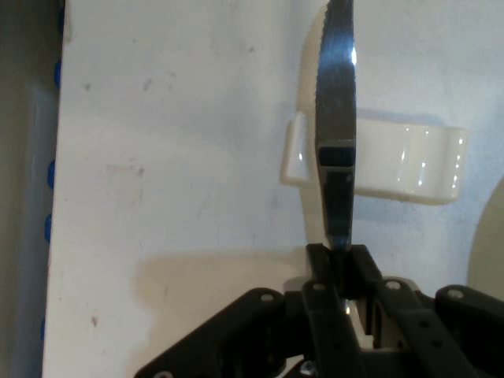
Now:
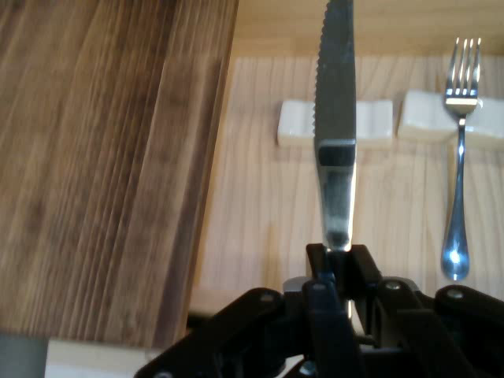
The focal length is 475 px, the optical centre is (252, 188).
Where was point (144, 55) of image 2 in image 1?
out of view
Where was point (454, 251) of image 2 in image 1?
out of view
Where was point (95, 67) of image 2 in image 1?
out of view
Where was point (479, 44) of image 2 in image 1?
out of view
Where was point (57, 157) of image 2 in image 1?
out of view
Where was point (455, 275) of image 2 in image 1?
out of view
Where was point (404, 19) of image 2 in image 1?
out of view
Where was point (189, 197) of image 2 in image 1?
out of view
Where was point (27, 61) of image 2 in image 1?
out of view
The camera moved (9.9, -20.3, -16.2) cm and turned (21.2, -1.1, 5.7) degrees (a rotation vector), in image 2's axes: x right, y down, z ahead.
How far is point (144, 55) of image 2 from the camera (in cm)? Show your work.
In image 1: out of view, so can't triangulate
Depth ≈ 39.7 cm
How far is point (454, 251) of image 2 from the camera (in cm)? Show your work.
In image 1: out of view, so can't triangulate
Depth ≈ 39.7 cm
